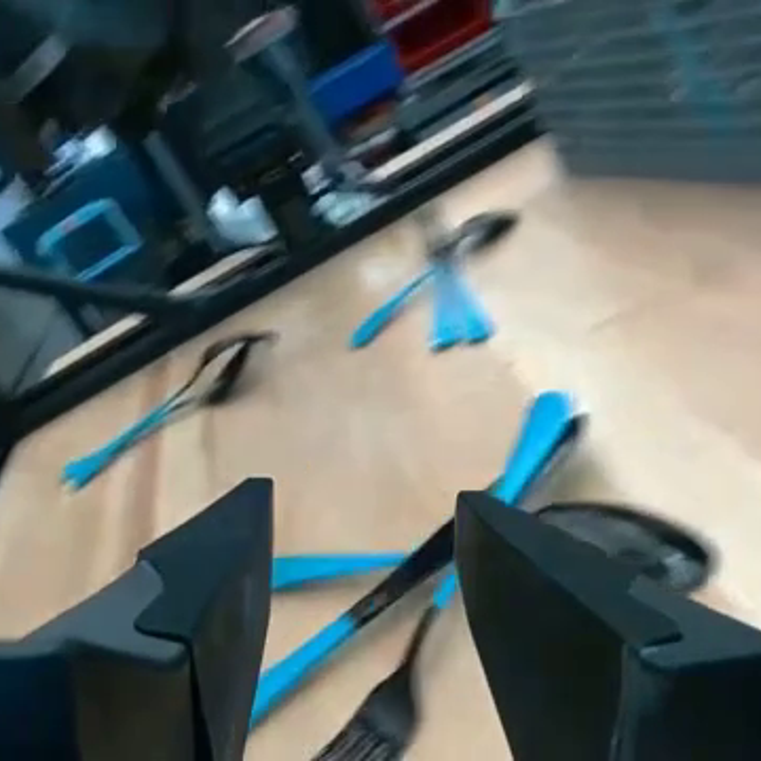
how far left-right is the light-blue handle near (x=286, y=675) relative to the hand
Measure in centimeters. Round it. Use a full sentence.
Relative to the jaws, the side-to-side position of the light-blue handle near (x=286, y=675) is 2 cm left.
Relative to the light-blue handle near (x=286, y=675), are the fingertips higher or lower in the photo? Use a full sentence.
In the photo, the fingertips appear higher than the light-blue handle near (x=286, y=675).
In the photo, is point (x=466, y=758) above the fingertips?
No.
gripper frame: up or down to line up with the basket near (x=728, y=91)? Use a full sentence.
In the gripper's own frame, the vertical direction toward the basket near (x=728, y=91) is up.
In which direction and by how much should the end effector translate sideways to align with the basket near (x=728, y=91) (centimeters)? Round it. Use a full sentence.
Seen from the wrist camera, the basket is offset from the fingertips by 22 cm right.
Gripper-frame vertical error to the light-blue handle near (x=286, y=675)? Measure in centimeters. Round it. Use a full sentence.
The gripper's vertical error to the light-blue handle near (x=286, y=675), expressed in its own frame, is 15 cm down.
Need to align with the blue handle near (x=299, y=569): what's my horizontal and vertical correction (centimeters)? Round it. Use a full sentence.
To aim the arm at the blue handle near (x=299, y=569), jog it 1 cm left and 14 cm down.
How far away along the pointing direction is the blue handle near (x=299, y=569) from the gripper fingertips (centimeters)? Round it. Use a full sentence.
The fingertips would draw even with the blue handle near (x=299, y=569) after a forward move of 18 cm.
